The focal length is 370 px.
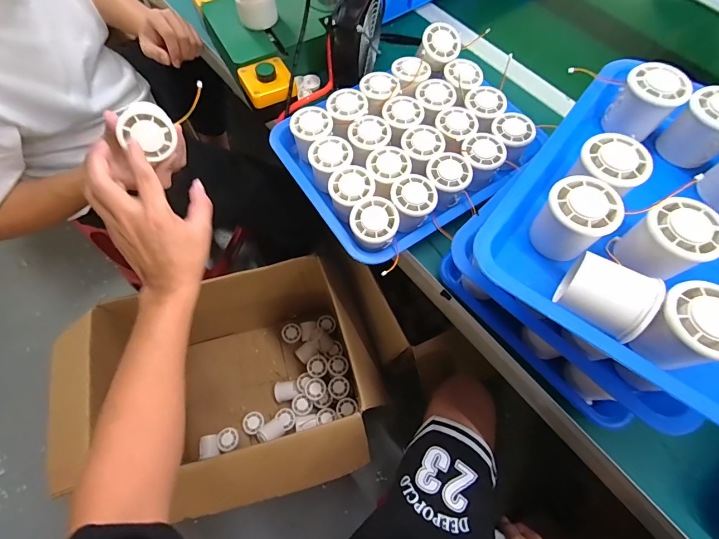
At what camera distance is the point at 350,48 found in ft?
1.674

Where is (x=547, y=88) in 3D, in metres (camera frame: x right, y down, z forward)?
(0.306, -0.295, 0.597)

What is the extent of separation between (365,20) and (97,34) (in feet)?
1.558

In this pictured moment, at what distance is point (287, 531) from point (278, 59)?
1.056 m

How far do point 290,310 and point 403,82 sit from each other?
0.756 metres

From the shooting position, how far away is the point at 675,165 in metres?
0.382

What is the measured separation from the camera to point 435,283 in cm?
46.8

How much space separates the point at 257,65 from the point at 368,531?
0.692 m

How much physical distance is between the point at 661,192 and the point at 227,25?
0.634m

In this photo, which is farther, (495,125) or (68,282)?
(68,282)

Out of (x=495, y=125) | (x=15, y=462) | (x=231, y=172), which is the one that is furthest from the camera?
(x=15, y=462)

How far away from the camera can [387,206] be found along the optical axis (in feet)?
1.418

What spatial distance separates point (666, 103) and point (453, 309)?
29.6 cm

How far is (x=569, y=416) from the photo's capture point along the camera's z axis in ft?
1.303

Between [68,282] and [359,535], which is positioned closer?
[359,535]

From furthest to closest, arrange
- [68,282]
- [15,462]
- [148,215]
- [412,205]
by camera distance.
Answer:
[68,282]
[15,462]
[412,205]
[148,215]

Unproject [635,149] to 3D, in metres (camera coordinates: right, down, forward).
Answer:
(0.239, -0.104, 0.317)

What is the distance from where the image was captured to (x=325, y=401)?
102.0 centimetres

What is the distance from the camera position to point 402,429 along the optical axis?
1.038 meters

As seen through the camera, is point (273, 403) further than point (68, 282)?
No

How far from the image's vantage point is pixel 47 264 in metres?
1.224

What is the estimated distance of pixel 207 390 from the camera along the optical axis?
1033 millimetres

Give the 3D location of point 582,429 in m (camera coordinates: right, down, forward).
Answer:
(0.241, 0.173, 0.396)
